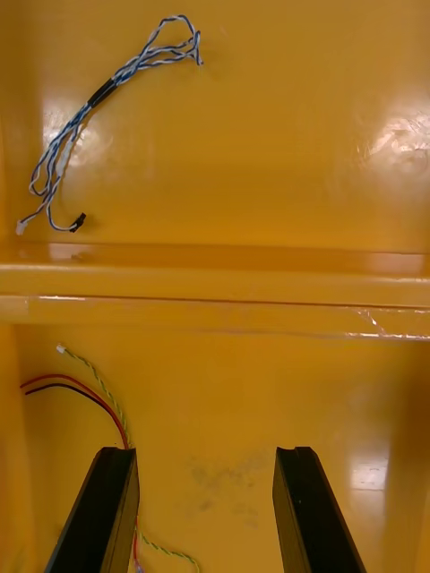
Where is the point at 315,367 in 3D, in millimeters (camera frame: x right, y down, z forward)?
(74, 56, 241)

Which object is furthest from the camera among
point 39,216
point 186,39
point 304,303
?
point 39,216

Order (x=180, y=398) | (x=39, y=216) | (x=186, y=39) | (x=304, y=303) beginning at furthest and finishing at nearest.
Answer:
(x=180, y=398) → (x=39, y=216) → (x=186, y=39) → (x=304, y=303)

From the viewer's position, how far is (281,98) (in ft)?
0.681

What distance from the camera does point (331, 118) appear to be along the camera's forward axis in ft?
0.685

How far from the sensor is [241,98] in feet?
0.685

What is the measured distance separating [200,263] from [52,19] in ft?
0.561

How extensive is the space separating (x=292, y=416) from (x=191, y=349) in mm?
86

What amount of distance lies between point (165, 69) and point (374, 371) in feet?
0.768

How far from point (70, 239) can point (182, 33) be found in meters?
0.141

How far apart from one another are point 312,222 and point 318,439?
0.501 feet

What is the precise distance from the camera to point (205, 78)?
0.207 metres

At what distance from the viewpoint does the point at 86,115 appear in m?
0.214

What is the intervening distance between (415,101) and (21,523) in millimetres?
395

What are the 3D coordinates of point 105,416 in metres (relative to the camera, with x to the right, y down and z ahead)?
(-0.074, 0.095, 0.255)

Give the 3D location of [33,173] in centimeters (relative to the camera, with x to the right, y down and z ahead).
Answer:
(-10.9, -7.1, 22.0)

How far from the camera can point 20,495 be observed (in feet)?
0.865

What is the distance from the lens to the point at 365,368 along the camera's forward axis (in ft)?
0.785

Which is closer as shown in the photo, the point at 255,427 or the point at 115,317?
the point at 115,317

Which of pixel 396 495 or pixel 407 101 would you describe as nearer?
pixel 407 101

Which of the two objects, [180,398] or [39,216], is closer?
[39,216]

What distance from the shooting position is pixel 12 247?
0.717 feet

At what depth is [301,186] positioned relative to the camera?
0.218m
